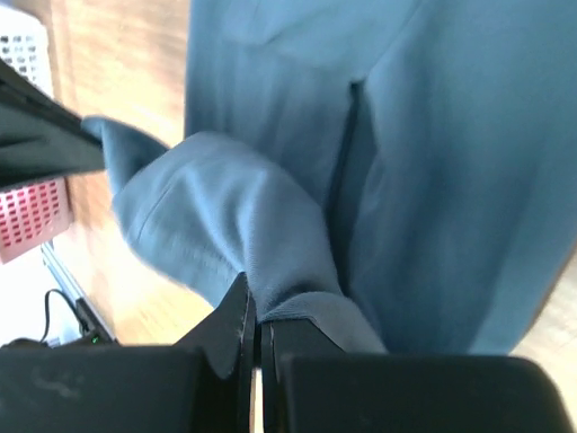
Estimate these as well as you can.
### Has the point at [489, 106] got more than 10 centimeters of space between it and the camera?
yes

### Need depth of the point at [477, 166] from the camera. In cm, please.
The depth is 15.4 centimeters.

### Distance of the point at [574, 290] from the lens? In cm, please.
Approximately 15.3 centimeters.

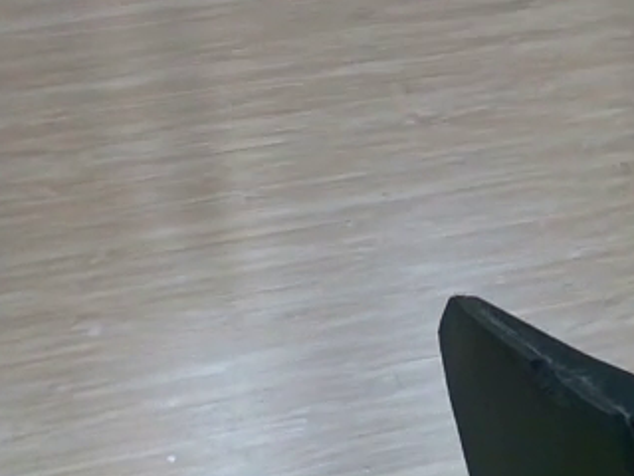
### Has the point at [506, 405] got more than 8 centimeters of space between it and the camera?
yes

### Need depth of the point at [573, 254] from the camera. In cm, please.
The depth is 41.2 centimeters.

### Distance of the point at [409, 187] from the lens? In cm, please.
Approximately 39.2 centimeters.

